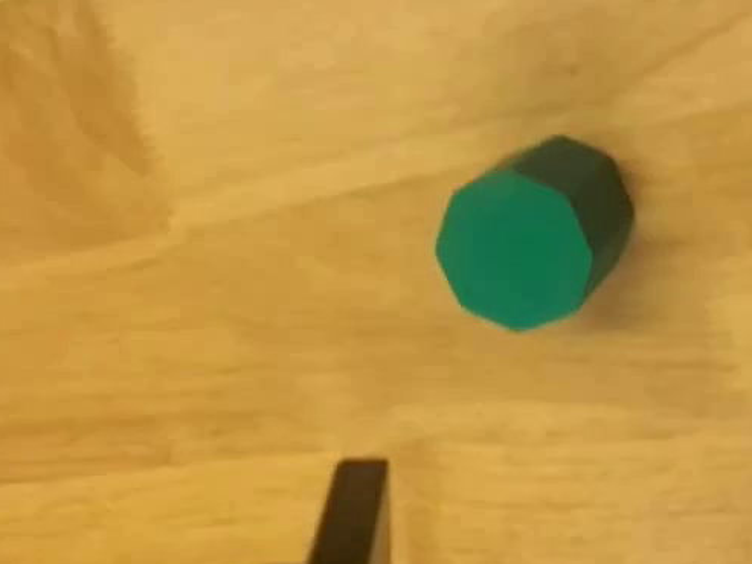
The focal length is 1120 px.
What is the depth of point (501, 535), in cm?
33.9
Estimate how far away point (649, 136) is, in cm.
27.7
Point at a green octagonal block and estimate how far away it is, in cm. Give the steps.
Pixel: (516, 247)
Opposite edges: (448, 278), (631, 194)
Apparent size = sqrt((631 - 448)^2 + (278 - 194)^2) = 201 px
Physical size: about 5.1 cm
Distance = focal length * physical size / apparent size = 1120 * 5.1 / 201 = 28.4 cm
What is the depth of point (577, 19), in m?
0.272
